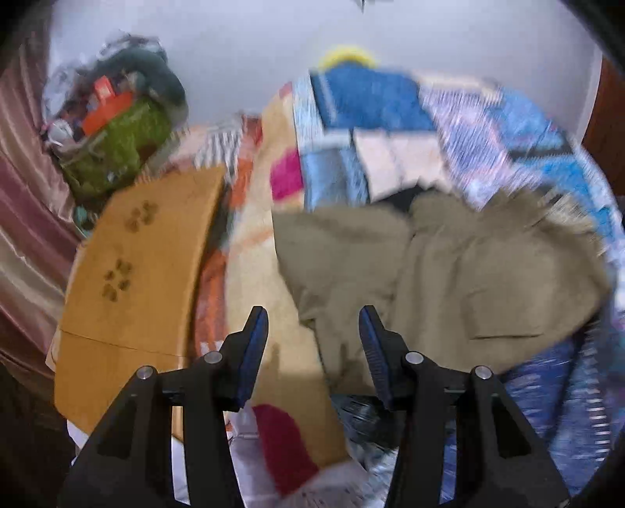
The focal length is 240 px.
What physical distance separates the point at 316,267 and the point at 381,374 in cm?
13.5

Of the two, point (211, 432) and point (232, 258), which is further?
point (232, 258)

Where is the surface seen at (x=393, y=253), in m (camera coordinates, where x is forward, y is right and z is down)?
(0.207, 0.072, 0.002)

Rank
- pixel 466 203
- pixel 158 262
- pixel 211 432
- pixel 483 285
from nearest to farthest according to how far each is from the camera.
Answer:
pixel 211 432
pixel 483 285
pixel 466 203
pixel 158 262

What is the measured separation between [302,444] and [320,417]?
0.03 m

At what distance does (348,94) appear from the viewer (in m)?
0.36

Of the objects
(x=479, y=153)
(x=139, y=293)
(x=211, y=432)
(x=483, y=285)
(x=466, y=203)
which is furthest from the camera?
(x=479, y=153)

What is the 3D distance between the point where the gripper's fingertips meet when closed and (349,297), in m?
0.07

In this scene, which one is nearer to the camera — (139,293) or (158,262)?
(139,293)

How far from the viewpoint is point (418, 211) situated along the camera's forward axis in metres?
0.24

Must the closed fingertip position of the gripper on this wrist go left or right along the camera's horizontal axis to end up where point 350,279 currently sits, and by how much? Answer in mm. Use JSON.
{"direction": "right", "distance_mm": 31}

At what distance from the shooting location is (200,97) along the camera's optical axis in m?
0.99

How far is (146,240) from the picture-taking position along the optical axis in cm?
32.3

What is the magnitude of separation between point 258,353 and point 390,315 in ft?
0.40

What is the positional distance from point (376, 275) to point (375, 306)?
0.03 meters

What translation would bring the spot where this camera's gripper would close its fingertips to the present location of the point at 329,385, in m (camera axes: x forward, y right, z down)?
(0.035, 0.012, 0.069)

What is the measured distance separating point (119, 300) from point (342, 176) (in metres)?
0.37

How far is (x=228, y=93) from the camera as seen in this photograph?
1002 millimetres

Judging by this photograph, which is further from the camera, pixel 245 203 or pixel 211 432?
pixel 245 203

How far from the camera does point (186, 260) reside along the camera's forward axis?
29.4 centimetres

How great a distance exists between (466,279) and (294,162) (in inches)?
10.47

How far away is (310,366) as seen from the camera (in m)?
0.18

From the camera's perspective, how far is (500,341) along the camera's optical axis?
0.443ft

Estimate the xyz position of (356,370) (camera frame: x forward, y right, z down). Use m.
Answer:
(0.165, 0.033, 0.090)

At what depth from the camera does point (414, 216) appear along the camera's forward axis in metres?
0.24

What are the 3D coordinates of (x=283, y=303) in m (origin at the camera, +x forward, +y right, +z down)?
(0.222, -0.029, 0.048)

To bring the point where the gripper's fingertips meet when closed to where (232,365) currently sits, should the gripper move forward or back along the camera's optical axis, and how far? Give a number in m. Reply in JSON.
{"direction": "back", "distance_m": 0.054}
